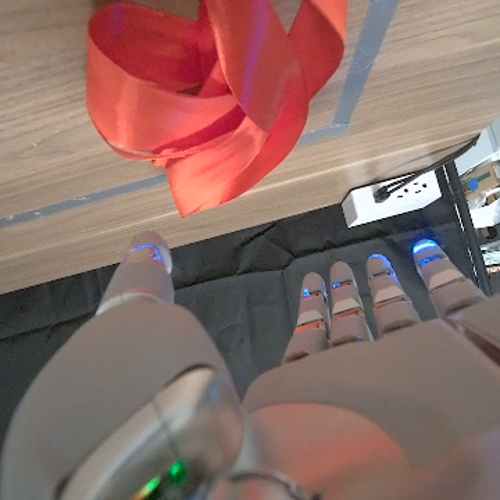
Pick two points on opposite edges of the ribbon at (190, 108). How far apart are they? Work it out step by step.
Real span ~ 13.4 cm
Edges: (88, 108), (307, 108)
Span in the image = 307 - 88 = 219 px
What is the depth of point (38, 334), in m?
0.67
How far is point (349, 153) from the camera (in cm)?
36.4
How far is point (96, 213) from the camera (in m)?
0.35
